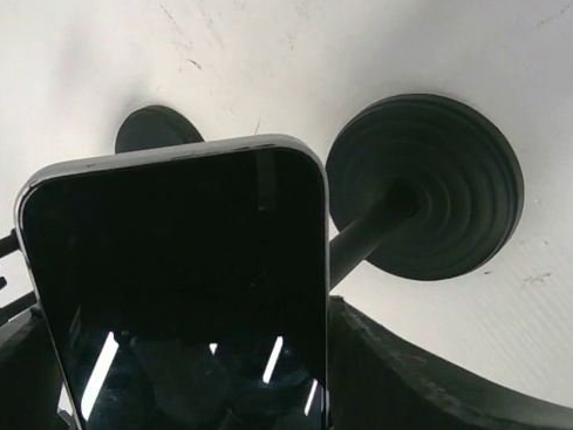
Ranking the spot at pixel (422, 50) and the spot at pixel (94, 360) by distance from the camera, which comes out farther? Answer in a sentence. The spot at pixel (422, 50) is further away.
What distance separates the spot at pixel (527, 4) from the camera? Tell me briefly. About 25.3 cm from the camera.
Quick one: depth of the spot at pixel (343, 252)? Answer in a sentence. Its depth is about 26.2 cm.
